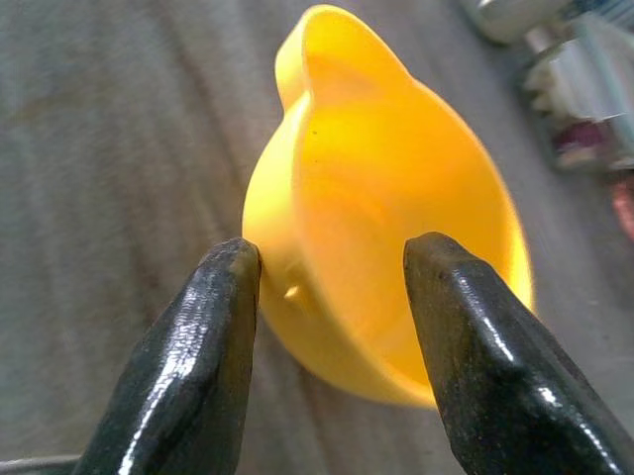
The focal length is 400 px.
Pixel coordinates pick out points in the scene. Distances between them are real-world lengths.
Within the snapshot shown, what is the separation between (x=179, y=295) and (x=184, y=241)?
5.9 centimetres

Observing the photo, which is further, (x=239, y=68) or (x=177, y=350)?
(x=239, y=68)

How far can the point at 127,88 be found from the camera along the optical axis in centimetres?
13.6

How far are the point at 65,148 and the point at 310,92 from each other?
7.6 cm

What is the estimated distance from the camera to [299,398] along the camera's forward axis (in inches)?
5.18

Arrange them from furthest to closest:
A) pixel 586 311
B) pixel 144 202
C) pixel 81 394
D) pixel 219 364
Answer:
pixel 586 311 > pixel 144 202 > pixel 81 394 > pixel 219 364

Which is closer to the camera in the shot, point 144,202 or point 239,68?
point 144,202

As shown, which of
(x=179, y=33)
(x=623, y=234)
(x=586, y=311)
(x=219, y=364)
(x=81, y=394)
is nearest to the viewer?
(x=219, y=364)

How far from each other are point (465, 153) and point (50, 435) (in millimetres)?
168

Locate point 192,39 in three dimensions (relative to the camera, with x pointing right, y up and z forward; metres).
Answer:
(-0.048, 0.075, 0.156)

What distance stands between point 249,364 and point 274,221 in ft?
0.112

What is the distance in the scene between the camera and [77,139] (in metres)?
0.123

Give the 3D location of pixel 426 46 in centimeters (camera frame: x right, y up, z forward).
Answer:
(7.6, 12.6, 27.3)

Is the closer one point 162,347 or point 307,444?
point 162,347

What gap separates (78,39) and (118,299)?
0.290 feet

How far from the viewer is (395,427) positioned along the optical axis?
14.9 centimetres

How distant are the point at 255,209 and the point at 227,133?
5.1 cm

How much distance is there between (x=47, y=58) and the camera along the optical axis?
0.415ft

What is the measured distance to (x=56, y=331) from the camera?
0.349ft

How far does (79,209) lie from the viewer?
0.387 ft

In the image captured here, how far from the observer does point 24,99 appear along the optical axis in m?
0.120

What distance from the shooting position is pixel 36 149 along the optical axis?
0.117 meters

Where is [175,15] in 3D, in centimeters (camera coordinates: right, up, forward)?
(-5.4, 8.4, 15.6)
